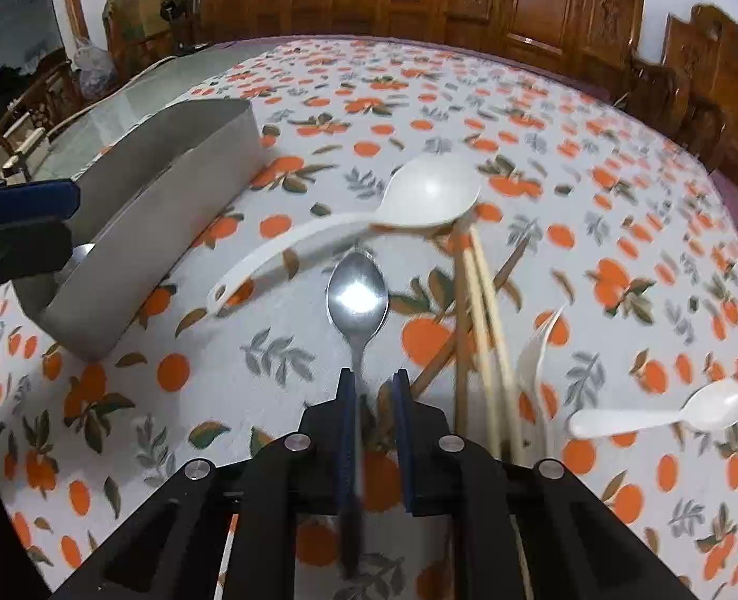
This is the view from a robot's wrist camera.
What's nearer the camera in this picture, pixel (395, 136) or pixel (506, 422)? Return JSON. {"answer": "pixel (506, 422)"}
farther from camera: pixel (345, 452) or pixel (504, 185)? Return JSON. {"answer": "pixel (504, 185)"}
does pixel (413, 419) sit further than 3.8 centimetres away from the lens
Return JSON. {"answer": true}
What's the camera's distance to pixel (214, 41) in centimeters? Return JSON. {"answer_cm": 121.7}
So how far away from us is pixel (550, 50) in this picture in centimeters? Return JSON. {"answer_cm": 71.0}
